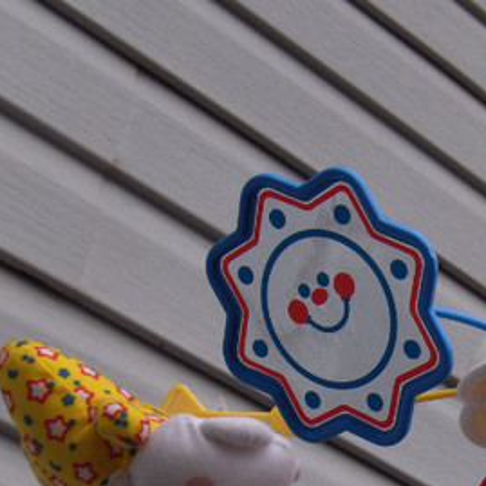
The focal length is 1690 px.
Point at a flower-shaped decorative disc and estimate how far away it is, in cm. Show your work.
Location: (331, 306)
Opposite edges: (266, 176), (392, 443)
Apparent size = √((392 - 266)² + (443 - 176)²) = 295 px
True size ≈ 12.5 cm
Distance = focal length · true size / apparent size = 1690 · 12.5 / 295 = 71.6 cm
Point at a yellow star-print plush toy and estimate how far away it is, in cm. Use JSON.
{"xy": [138, 450], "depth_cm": 76.4}
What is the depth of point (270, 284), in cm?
72.1
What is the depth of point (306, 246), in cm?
71.4
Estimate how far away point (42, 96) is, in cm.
107.1
